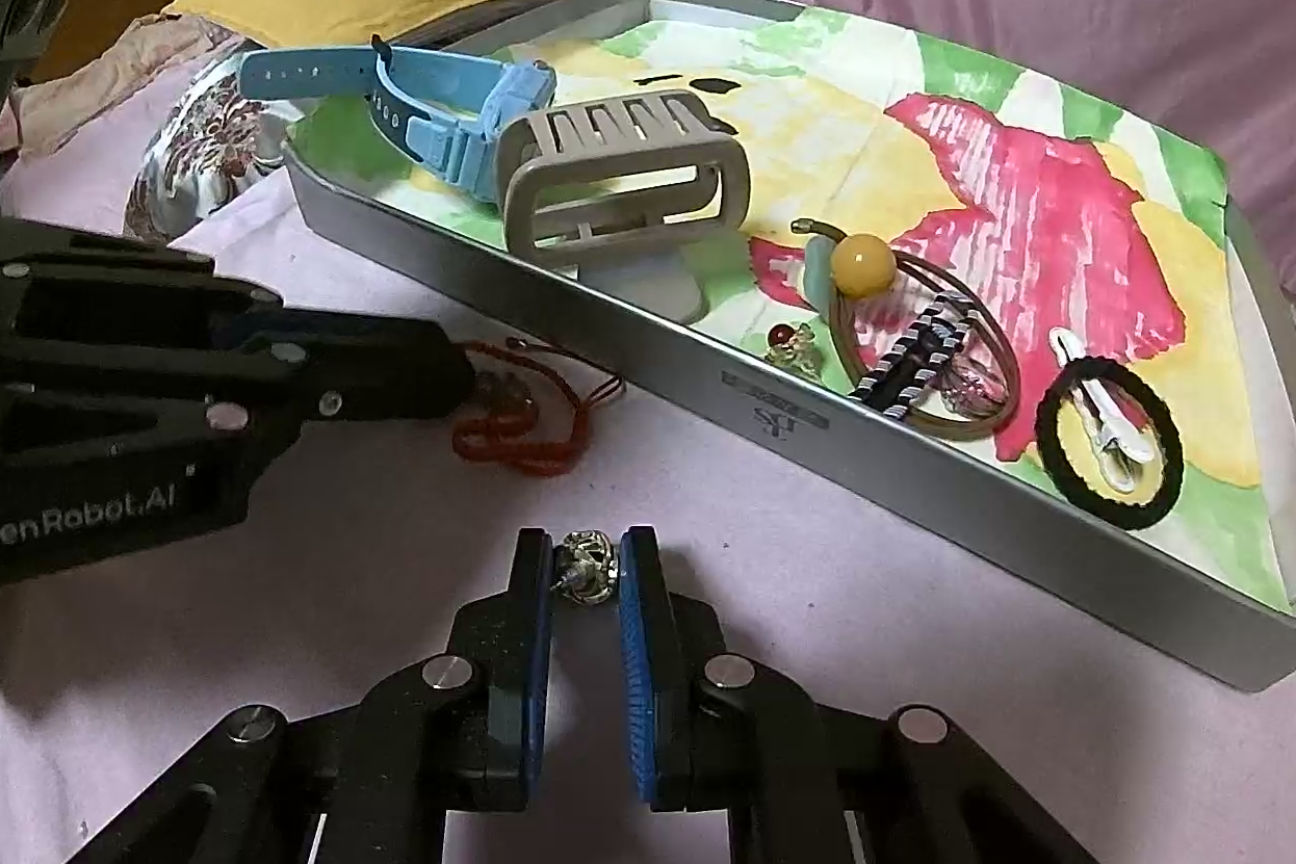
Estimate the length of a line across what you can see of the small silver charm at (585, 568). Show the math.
True size ≈ 1.5 cm
Opposite edges: (585, 530), (585, 605)
Size in pixels = 605 - 530 = 75 px
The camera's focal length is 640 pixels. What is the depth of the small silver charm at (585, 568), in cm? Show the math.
Distance = focal length * true size / size in pixels = 640 * 1.5 / 75 = 12.8 cm
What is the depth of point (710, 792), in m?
0.065
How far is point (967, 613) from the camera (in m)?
0.111
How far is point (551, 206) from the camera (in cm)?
16.9
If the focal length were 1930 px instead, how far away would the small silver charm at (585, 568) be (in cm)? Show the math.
Distance = focal length * true size / size in pixels = 1930 * 1.5 / 75 = 38.6 cm
